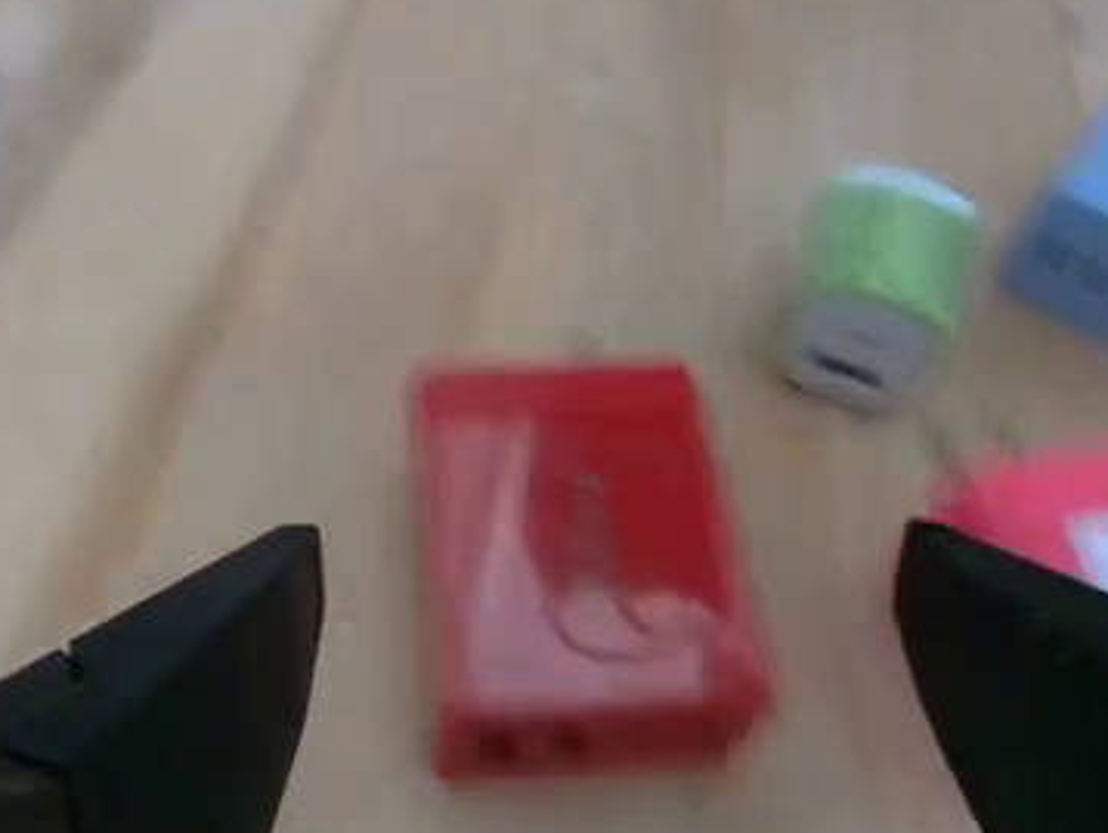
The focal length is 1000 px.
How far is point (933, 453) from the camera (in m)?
0.179
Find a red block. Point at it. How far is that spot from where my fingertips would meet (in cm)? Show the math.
Where the fingertips would meet: pixel (608, 558), depth ≈ 10.9 cm
Red block: pixel (580, 602), depth ≈ 12.9 cm
Forward = object depth - fingertip depth = 12.9 - 10.9 = 2.0 cm
Right of the fingertips ≈ -0.2 cm
Down from the fingertips ≈ 0.9 cm
Distance = √(forward² + right² + down²) = √(2.0² + (-0.2)² + 0.9²) = 2.2 cm
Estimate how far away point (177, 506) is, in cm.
16.1
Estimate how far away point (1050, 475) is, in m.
0.137
